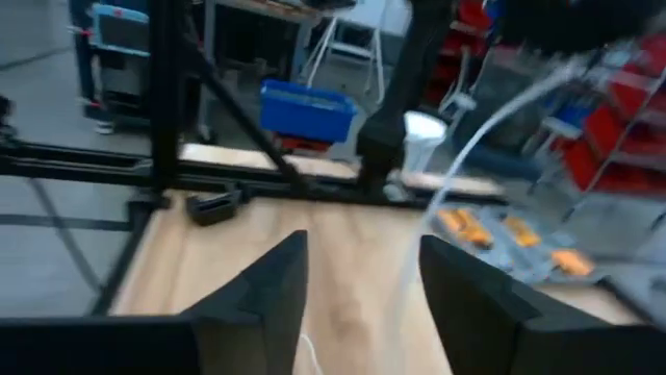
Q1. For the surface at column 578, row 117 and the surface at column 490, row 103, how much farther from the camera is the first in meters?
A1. 0.59 m

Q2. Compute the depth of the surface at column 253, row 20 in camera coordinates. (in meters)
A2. 2.84 m

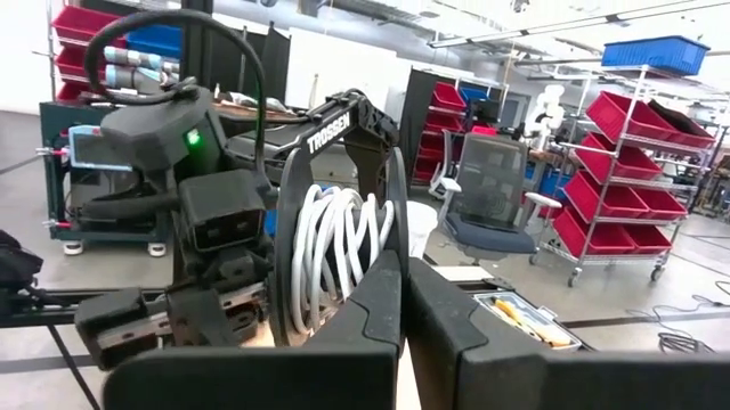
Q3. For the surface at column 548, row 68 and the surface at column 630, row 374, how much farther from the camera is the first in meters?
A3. 5.43 m

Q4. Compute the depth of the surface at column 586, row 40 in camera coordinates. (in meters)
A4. 4.80 m

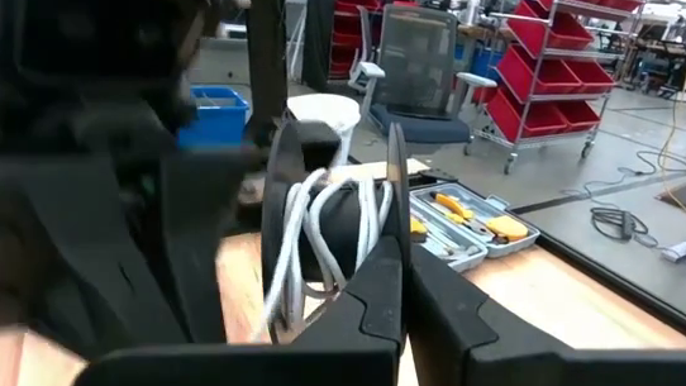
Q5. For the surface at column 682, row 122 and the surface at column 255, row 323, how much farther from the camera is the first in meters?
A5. 4.22 m

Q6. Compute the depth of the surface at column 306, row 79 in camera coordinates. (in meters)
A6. 4.78 m

